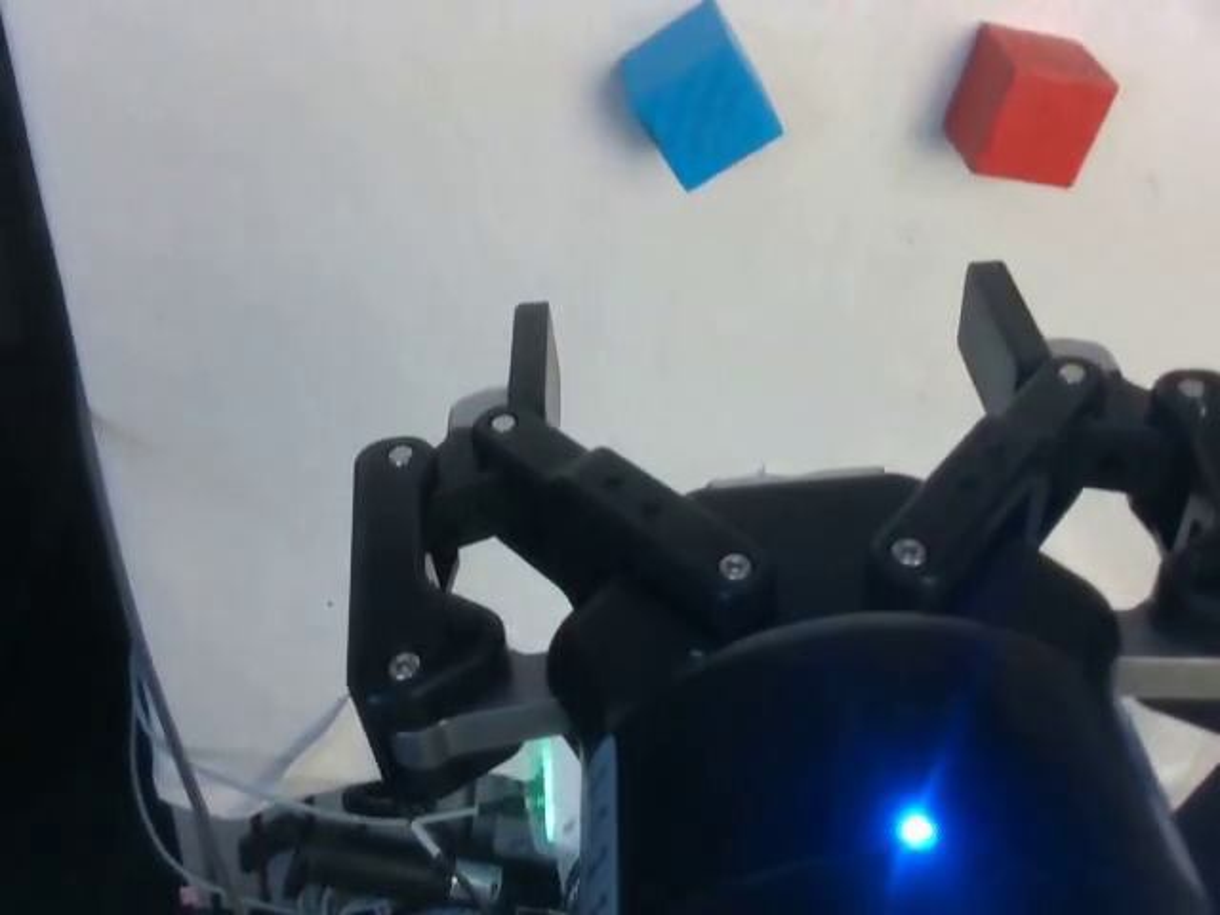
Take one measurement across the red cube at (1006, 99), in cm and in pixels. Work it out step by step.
Actual span ~ 6.7 cm
Edge pixels: (958, 81), (1096, 135)
Span in the image = sqrt((1096 - 958)**2 + (135 - 81)**2) = 148 px
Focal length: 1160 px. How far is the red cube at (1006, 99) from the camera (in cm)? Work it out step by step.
Depth = focal length * actual span / span in the image = 1160 * 6.7 / 148 = 52.5 cm
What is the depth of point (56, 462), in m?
0.653
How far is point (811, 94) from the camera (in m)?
0.541
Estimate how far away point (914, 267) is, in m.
0.607
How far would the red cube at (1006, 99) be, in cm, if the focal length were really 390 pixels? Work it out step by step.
Depth = focal length * actual span / span in the image = 390 * 6.7 / 148 = 17.7 cm
